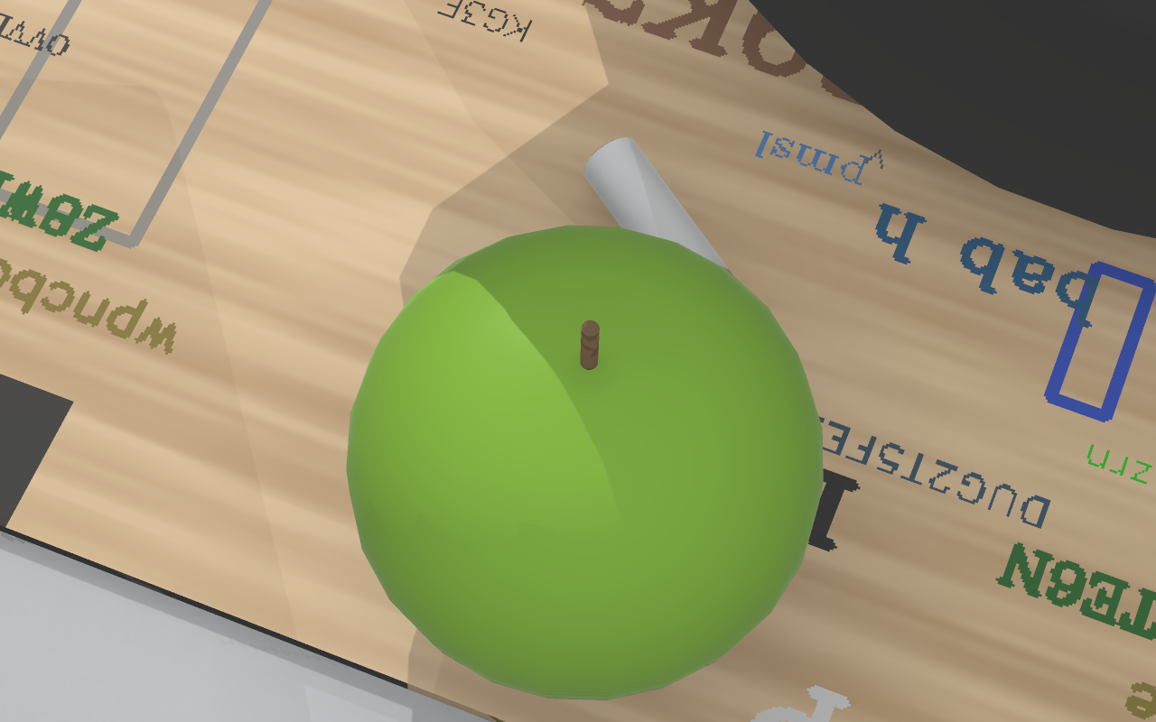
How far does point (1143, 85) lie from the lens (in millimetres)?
470

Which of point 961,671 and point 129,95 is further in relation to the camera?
point 129,95

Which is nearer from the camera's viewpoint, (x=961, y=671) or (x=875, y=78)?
(x=961, y=671)

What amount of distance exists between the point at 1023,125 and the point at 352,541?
134 millimetres

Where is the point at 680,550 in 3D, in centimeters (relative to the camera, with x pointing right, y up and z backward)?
(1.4, -2.7, -37.9)

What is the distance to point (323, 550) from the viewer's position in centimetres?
43.8

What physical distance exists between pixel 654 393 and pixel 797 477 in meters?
0.027

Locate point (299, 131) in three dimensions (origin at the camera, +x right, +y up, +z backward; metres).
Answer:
(-0.049, 0.040, -0.474)

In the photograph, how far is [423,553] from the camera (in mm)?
386

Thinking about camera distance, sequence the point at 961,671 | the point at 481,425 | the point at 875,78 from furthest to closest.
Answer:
the point at 875,78 → the point at 961,671 → the point at 481,425

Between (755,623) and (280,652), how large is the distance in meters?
0.081

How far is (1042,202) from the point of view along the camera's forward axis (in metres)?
0.453

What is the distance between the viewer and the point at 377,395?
0.394 m

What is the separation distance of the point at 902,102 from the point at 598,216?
5.5 cm

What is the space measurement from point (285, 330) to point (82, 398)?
0.116ft

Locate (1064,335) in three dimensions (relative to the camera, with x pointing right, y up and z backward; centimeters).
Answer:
(8.2, 0.4, -45.8)

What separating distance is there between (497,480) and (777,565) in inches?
1.77

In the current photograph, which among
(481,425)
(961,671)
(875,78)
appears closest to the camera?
(481,425)

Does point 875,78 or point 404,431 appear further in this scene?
point 875,78

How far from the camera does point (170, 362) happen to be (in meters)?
0.453

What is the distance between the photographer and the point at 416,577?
389 mm

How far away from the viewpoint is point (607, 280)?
1.275 feet

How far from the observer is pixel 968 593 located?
437mm
